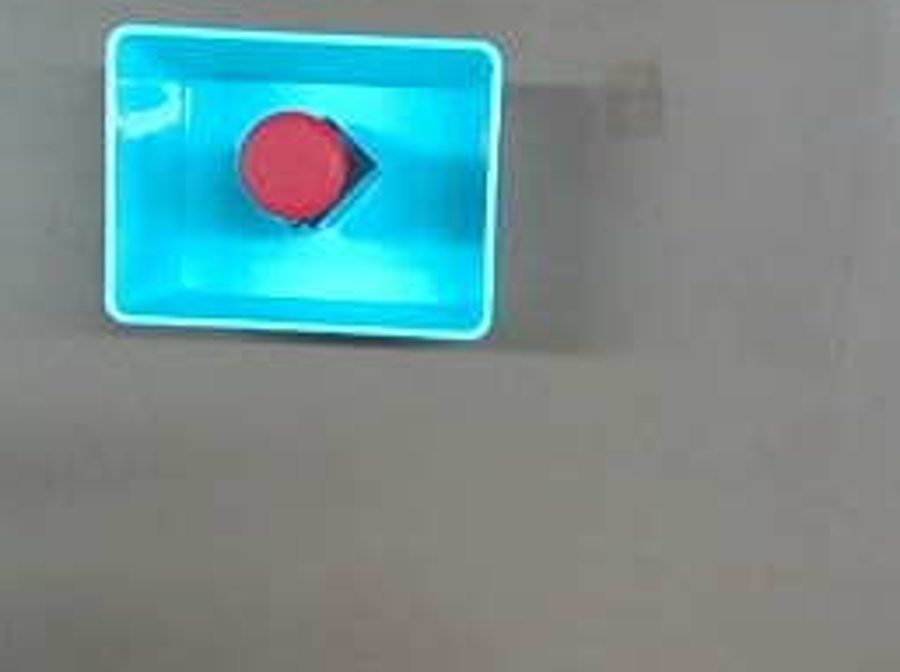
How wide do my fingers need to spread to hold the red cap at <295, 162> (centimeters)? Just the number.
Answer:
4.1
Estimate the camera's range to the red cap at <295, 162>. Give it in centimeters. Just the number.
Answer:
49.3
